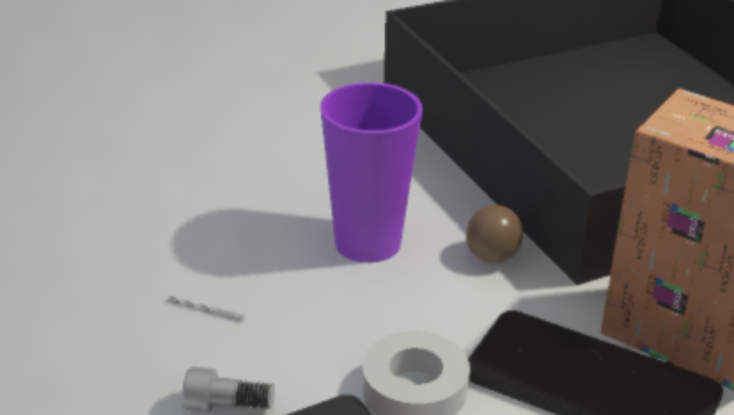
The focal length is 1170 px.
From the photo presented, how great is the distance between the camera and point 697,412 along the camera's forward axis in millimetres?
673

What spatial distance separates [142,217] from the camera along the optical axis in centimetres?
84.0

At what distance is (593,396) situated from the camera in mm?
683

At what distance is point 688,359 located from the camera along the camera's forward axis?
27.91 inches

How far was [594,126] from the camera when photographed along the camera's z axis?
37.48 inches

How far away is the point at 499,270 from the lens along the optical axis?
79.6cm

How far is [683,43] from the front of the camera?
106.8 centimetres

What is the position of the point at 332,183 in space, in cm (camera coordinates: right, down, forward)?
(-2.2, -1.6, 77.4)

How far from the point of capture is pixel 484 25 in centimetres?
100.7

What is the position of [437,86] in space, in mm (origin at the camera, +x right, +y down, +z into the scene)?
(54, -94, 905)
